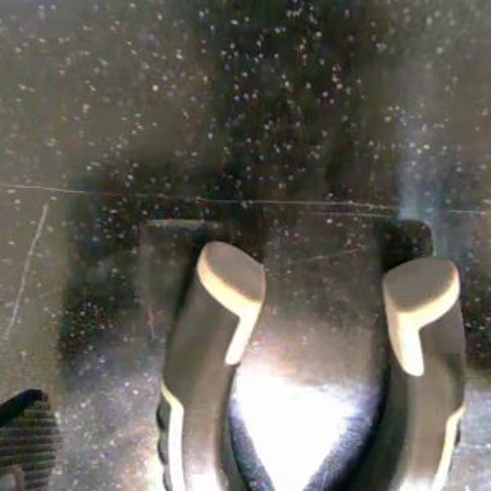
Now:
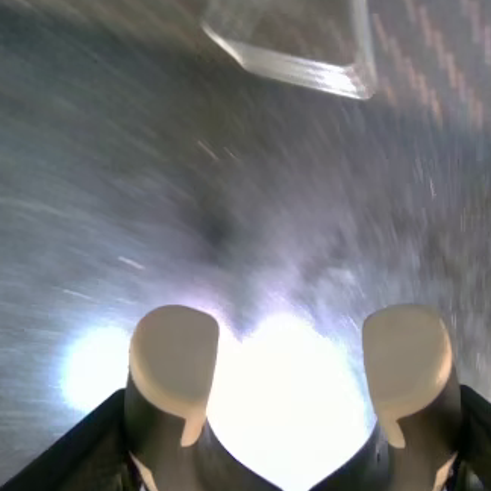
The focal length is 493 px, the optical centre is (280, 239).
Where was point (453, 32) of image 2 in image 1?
out of view
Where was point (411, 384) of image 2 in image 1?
moved
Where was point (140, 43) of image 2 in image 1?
out of view
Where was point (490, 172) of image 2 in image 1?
out of view
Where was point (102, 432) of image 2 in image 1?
on the gripper
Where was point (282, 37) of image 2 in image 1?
out of view
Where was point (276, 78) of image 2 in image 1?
out of view
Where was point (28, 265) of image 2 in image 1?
out of view
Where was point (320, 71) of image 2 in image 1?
out of view
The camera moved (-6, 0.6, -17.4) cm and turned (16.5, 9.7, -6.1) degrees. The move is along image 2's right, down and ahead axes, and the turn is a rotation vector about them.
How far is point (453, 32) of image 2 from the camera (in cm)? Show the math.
Match in image 1: out of view, so can't triangulate
Depth ≈ 25.5 cm
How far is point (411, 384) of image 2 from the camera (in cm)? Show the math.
Match in image 1: it moved, so can't triangulate
Depth ≈ 7.2 cm
